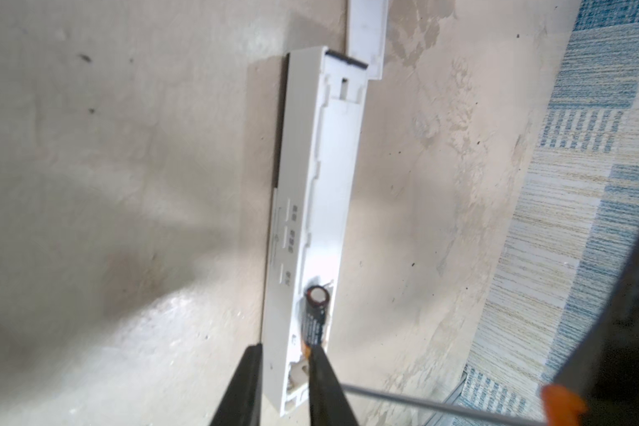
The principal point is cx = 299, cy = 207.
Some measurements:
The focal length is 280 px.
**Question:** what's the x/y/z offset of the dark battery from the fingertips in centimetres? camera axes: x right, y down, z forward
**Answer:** (1.4, -0.4, 2.8)

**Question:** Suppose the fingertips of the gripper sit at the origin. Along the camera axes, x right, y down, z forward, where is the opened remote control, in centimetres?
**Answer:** (1.9, -6.4, 1.6)

